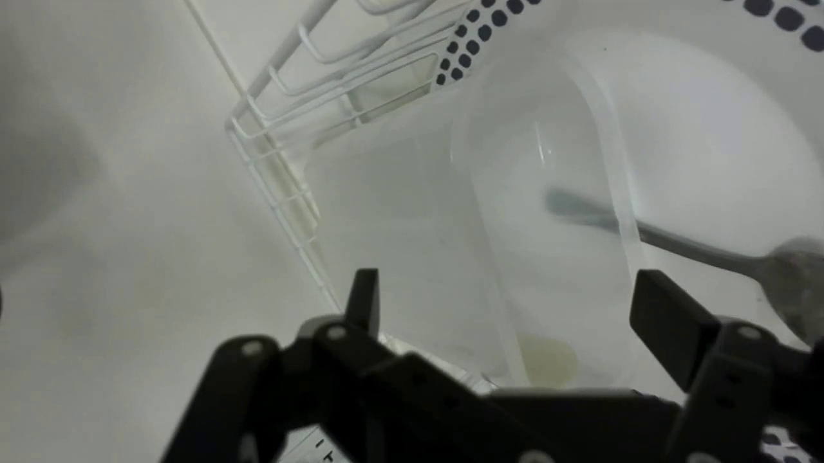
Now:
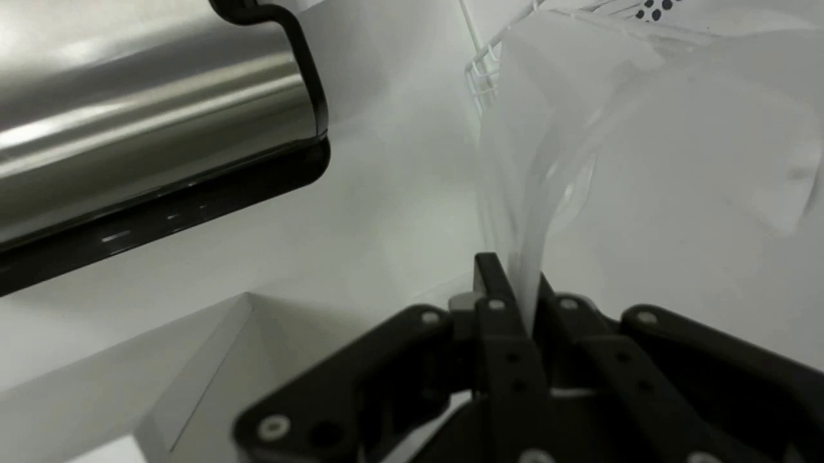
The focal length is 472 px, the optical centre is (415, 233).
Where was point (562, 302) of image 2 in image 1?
on the gripper
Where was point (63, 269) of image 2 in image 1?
out of view
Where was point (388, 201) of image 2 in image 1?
[142, 347]
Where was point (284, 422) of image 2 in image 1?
on the gripper
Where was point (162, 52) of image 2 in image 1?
out of view
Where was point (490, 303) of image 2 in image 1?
on the gripper
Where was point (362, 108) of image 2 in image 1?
[64, 207]
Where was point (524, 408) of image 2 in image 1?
on the gripper
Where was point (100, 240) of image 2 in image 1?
out of view
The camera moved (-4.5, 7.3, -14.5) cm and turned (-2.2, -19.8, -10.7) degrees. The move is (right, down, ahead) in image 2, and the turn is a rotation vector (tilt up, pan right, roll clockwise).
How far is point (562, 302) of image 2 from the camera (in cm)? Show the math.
In image 1: it moves with the camera, so can't triangulate
Depth by eye ≈ 12.9 cm
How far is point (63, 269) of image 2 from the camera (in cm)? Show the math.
In image 1: out of view, so can't triangulate
Depth by eye ≈ 44.8 cm
